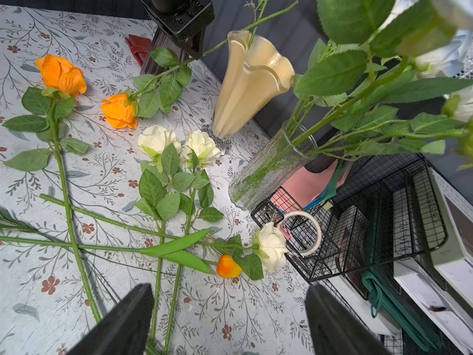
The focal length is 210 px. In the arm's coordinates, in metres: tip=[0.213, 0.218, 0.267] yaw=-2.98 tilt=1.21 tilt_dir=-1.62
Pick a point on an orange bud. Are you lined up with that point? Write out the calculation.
Orange bud: at (119, 113)
Going straight down, the gripper lands at: (139, 336)
Offset right in the image ≈ -0.131 m
Offset up in the image ≈ 0.310 m
Image right, in the arm's axes = (cos(yaw), sin(yaw)) = (cos(-2.98), sin(-2.98)) = (-0.987, -0.161)
Image up, in the arm's axes = (-sin(yaw), cos(yaw)) = (0.161, -0.987)
Move = offset right × image right + offset up × image up = -0.131 × (-0.987, -0.161) + 0.310 × (0.161, -0.987) = (0.179, -0.285) m
Goal = tip + move = (0.213, 0.218) + (0.179, -0.285) = (0.392, -0.067) m
Distance to move = √(0.179² + (-0.285)²) = 0.337 m
Lined up (within 0.02 m)? 0.337 ≥ 0.02, so no
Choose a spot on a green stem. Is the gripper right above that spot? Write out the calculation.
Green stem: at (51, 109)
Going straight down, the gripper lands at: (139, 336)
Offset right in the image ≈ -0.225 m
Offset up in the image ≈ 0.278 m
Image right, in the arm's axes = (cos(yaw), sin(yaw)) = (cos(-2.98), sin(-2.98)) = (-0.987, -0.161)
Image up, in the arm's axes = (-sin(yaw), cos(yaw)) = (0.161, -0.987)
Move = offset right × image right + offset up × image up = -0.225 × (-0.987, -0.161) + 0.278 × (0.161, -0.987) = (0.267, -0.238) m
Goal = tip + move = (0.213, 0.218) + (0.267, -0.238) = (0.480, -0.020) m
Distance to move = √(0.267² + (-0.238)²) = 0.358 m
Lined up (within 0.02 m)? 0.358 ≥ 0.02, so no
